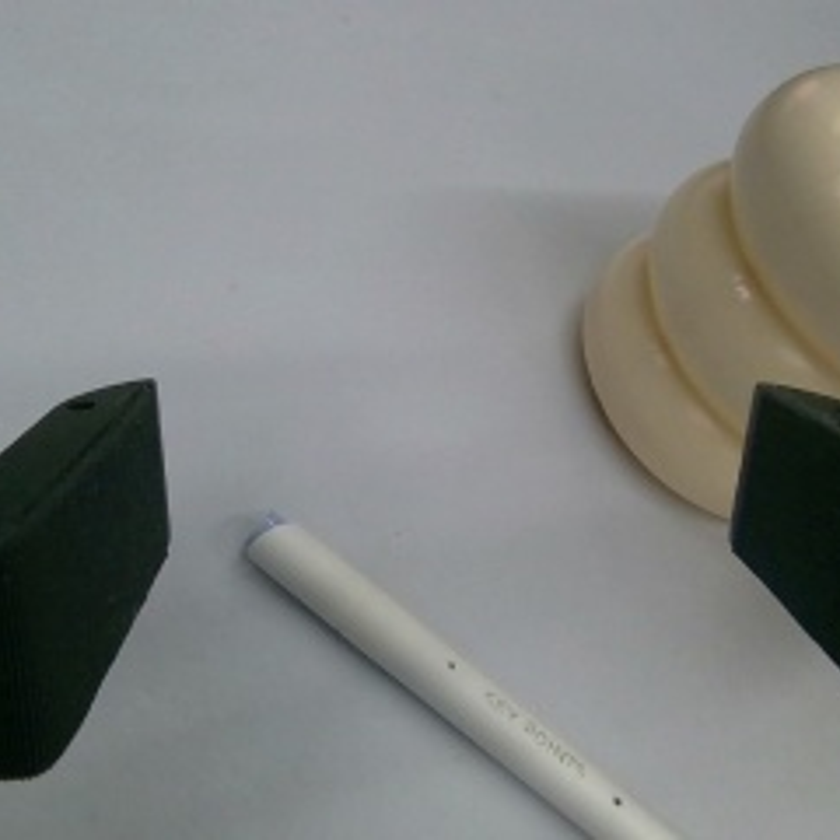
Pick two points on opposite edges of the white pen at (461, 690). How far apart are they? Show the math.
True size ≈ 1.3 cm
Edges: (441, 715), (479, 669)
Size in the image = √((479 − 441)² + (715 − 669)²) = 60 px
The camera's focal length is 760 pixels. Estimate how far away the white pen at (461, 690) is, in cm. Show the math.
Distance from the camera = focal length × true size ÷ size in the image = 760 × 1.3 ÷ 60 = 16.5 cm
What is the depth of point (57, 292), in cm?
17.9
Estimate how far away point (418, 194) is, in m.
0.248
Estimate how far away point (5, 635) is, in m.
0.068
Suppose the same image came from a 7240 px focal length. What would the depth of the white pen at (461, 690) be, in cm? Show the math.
Distance from the camera = focal length × true size ÷ size in the image = 7240 × 1.3 ÷ 60 = 156.9 cm
